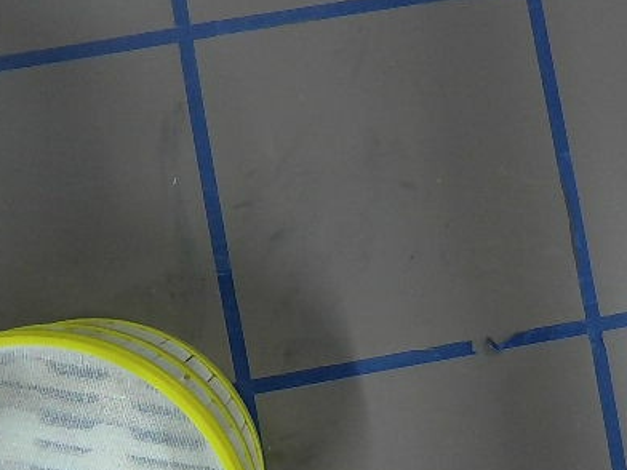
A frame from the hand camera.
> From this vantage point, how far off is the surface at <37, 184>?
498mm.
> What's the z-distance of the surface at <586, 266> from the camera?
490mm.
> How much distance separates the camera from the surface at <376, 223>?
494mm.
